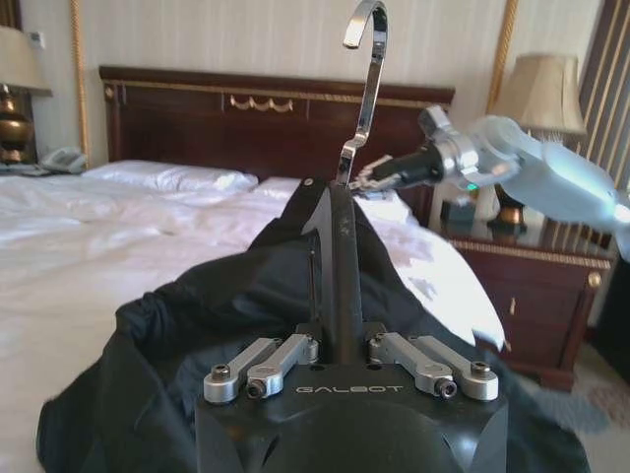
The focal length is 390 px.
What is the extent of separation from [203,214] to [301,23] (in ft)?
4.307

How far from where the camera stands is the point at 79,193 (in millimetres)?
1354

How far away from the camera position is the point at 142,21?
7.086 feet

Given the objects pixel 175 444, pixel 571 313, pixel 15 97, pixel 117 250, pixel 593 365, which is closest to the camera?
pixel 175 444

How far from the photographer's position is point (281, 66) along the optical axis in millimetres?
2065

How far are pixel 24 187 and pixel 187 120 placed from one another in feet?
3.279

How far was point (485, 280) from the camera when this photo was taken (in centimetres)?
156.7

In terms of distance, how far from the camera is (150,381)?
1.230 ft

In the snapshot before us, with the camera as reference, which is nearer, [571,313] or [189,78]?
[571,313]

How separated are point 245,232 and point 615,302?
189.3 cm

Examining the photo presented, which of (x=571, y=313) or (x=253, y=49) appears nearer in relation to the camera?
(x=571, y=313)

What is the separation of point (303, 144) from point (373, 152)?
0.378 meters

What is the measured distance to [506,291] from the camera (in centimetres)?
156.2

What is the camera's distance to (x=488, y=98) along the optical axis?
1893 mm

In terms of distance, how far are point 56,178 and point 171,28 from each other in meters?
1.100

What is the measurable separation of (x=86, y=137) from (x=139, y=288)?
6.823 feet

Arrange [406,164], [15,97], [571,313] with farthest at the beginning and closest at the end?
[15,97], [571,313], [406,164]

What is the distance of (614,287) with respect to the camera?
75.89 inches

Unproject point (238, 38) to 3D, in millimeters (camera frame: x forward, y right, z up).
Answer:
(2075, -421, 1087)

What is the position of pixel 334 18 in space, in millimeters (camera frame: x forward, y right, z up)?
(1951, 87, 1127)

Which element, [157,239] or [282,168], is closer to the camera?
[157,239]

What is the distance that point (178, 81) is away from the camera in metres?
2.142

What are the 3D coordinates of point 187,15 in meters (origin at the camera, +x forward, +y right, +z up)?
(2.100, -0.707, 1.232)
